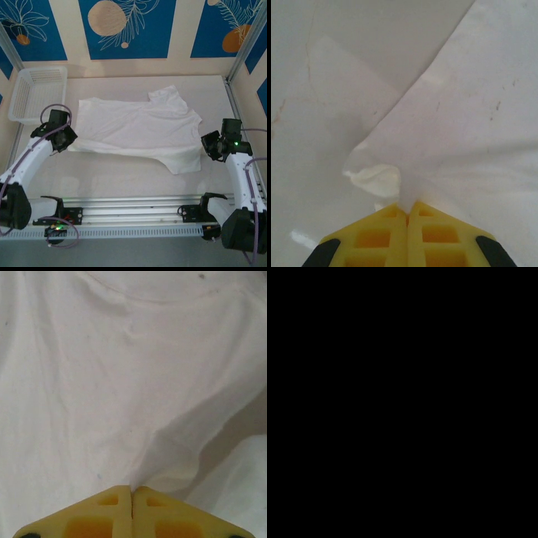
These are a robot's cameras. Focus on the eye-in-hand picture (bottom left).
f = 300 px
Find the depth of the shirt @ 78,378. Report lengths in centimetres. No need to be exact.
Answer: I'd say 26 cm.
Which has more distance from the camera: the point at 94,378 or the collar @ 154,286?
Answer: I think the point at 94,378.
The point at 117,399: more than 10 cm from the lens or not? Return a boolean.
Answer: true
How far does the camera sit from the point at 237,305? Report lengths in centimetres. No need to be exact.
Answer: Its depth is about 18 cm.
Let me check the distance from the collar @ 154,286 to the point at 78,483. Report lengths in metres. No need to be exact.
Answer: Around 0.20 m, point to point.
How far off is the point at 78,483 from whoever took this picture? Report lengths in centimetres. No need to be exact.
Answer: 31 cm from the camera.
